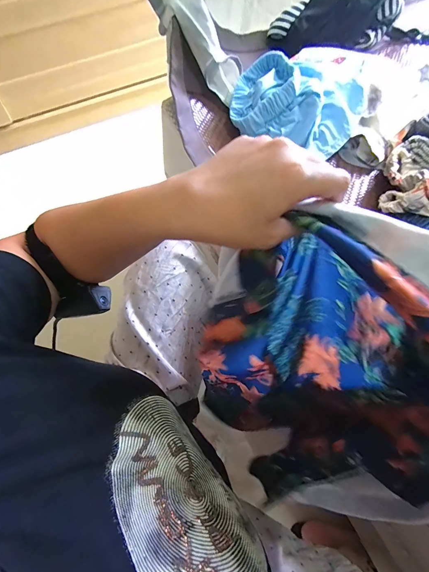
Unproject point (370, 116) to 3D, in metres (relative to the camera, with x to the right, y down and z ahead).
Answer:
(0.279, -0.298, 0.604)

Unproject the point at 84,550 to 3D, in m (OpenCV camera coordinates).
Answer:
(-0.068, 0.141, 0.129)

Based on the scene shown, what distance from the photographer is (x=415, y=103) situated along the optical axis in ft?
2.070

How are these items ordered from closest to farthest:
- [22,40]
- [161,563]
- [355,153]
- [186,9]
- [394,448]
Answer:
[161,563] < [394,448] < [186,9] < [355,153] < [22,40]

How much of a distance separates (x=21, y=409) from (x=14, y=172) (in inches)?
53.55

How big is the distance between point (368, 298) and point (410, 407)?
9.2 centimetres

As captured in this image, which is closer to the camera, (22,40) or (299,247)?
(299,247)

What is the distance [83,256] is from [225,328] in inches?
6.73

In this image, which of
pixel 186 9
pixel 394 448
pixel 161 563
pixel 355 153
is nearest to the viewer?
pixel 161 563

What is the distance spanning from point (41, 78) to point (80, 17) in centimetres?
22.0

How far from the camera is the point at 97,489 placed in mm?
159

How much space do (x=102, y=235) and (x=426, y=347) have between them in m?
0.272

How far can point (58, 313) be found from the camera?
0.312m

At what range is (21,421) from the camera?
0.512 ft

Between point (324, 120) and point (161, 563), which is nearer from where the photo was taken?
point (161, 563)

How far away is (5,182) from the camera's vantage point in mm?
1190

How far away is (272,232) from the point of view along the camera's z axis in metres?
0.221

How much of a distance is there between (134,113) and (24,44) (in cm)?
42.8

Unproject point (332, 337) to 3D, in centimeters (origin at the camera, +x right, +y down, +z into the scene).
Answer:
(13.4, 6.4, 34.4)

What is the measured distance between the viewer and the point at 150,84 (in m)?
1.248

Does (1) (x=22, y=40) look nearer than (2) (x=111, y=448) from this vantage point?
No

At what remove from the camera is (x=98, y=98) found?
46.68 inches

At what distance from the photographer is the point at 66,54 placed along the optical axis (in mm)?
1027
